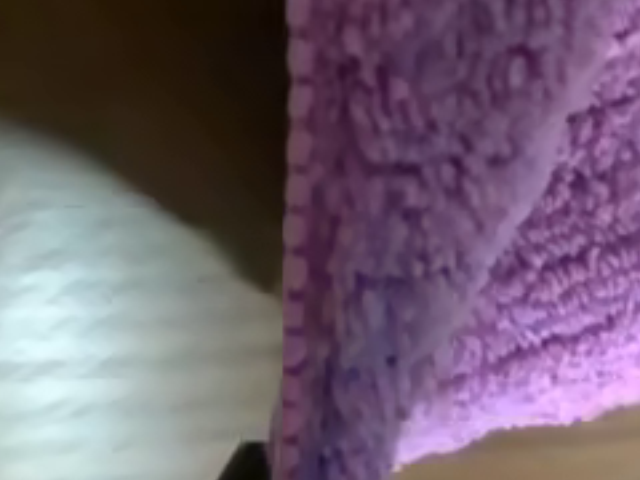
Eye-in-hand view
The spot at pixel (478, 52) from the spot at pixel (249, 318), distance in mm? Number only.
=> 48
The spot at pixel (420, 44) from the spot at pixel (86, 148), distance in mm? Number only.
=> 40
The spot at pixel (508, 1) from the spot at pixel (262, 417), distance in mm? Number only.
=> 71
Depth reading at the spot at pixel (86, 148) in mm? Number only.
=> 98
